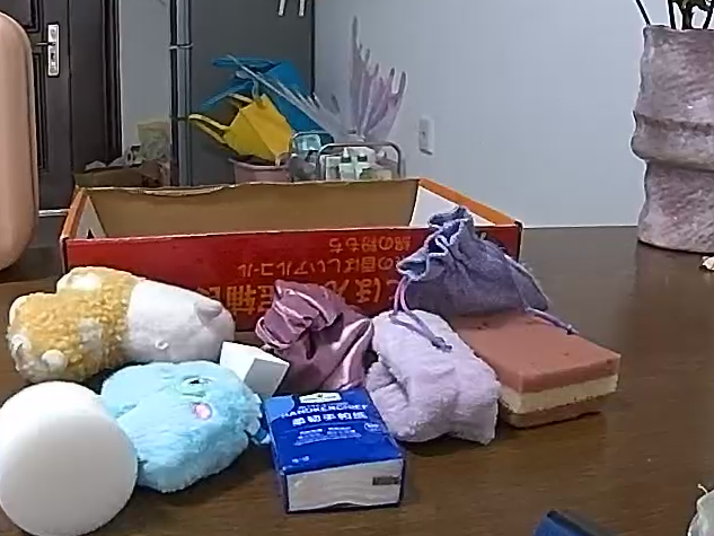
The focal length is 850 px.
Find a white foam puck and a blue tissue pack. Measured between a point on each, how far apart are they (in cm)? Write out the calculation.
White foam puck: at (61, 475), depth ≈ 32.4 cm
Blue tissue pack: at (335, 464), depth ≈ 35.5 cm
Offset in the image plane ≈ 11.1 cm
Depth offset = 35.5 − 32.4 = 3.1 cm
Distance = √(offset in the image plane² + depth offset²) = √(11.1² + 3.1²) = 11.5 cm
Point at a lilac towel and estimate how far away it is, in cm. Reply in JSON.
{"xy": [433, 387], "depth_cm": 40.5}
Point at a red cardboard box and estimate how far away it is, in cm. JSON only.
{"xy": [273, 238], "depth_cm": 57.1}
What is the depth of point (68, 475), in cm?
32.6
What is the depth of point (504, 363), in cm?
44.1
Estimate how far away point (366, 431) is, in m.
0.375
